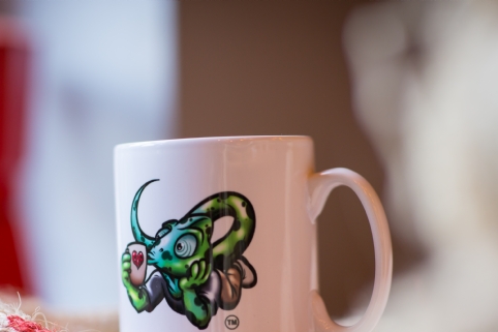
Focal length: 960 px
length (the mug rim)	8.0 cm.
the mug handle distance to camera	40.5 cm.
